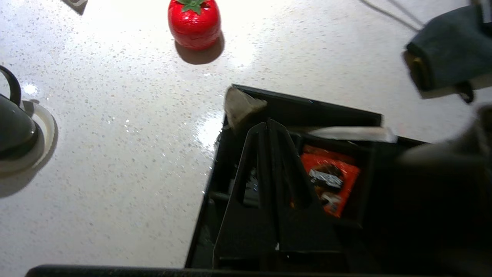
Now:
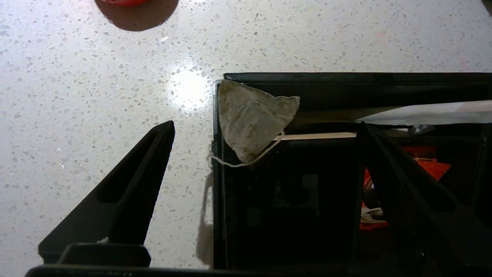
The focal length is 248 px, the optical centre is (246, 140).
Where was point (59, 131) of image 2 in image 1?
[131, 109]
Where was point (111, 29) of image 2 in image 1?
[179, 60]
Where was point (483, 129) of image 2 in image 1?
[373, 144]
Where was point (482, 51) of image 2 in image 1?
[413, 119]
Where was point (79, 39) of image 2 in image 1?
[160, 62]
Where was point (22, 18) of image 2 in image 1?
[133, 46]
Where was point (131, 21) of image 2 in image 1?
[191, 58]
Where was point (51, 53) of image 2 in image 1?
[142, 66]
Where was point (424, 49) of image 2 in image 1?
[372, 109]
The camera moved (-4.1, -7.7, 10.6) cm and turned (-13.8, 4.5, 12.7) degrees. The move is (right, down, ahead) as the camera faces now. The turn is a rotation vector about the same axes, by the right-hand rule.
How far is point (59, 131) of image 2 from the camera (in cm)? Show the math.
In image 1: (131, 109)
Lens distortion: small
Without the rotation = (131, 109) rotated by (13.8, -4.5, -12.7) degrees = (89, 75)
Disparity in y = 75 - 131 = -56 px
Pixels from centre = 75 - 140 = -65 px
Depth = (focal length · move down - pixels from centre · move ahead) / disparity = (248 · (-7.7) - (-65) · 10.6) / (-56) = (-1909.6 - (-689)) / (-56) = -1220.6 / (-56) = 21.8 cm
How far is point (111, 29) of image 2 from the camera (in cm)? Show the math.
In image 1: (179, 60)
Lens distortion: small
Without the rotation = (179, 60) rotated by (13.8, -4.5, -12.7) degrees = (123, 6)
Disparity in y = 6 - 29 = -23 px
Pixels from centre = 6 - 140 = -134 px
Depth = (focal length · move down - pixels from centre · move ahead) / disparity = (248 · (-7.7) - (-134) · 10.6) / (-23) = (-1909.6 - (-1420.4)) / (-23) = -489.2 / (-23) = 21.3 cm
